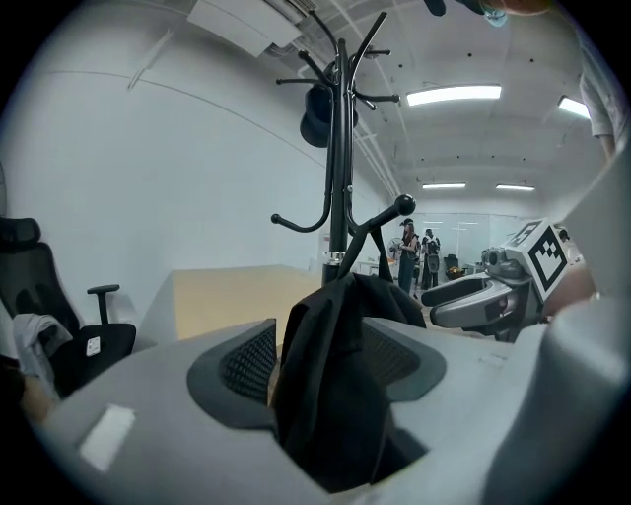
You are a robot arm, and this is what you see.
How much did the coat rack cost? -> Can't tell from the photo.
Along the viewing direction, how far away is the spot at (x=294, y=139)? Tell me briefly. -> It's about 1.48 metres away.
Which has the larger depth value, the dark hat seen at (x=317, y=116) or the spot at (x=406, y=288)? Tell me briefly. -> Probably the spot at (x=406, y=288).
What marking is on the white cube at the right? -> It has a black and white square pattern, like a printed marker code.
Determine the distance from the dark hat seen at (x=317, y=116) to the spot at (x=225, y=310). Tell me briefly. -> Approximately 0.65 metres.
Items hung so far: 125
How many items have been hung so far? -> 125 items.
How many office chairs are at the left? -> One.
